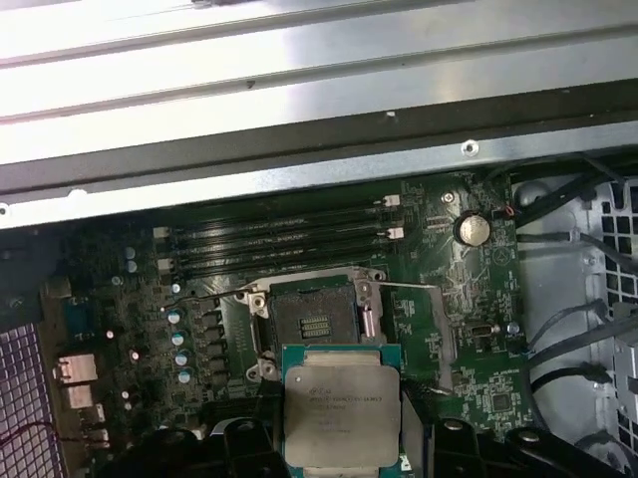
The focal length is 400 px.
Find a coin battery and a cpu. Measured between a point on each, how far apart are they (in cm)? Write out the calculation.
Coin battery: at (473, 230), depth ≈ 26.3 cm
Cpu: at (342, 413), depth ≈ 14.8 cm
Difference across the image ≈ 11.9 cm
Depth difference = 26.3 - 14.8 = 11.5 cm
Distance = √(difference across the image² + depth difference²) = √(11.9² + 11.5²) = 16.5 cm
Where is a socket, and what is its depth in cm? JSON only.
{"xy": [314, 319], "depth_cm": 27.1}
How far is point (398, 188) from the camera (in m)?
0.267
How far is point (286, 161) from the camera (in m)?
0.116
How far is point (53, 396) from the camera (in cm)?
24.0
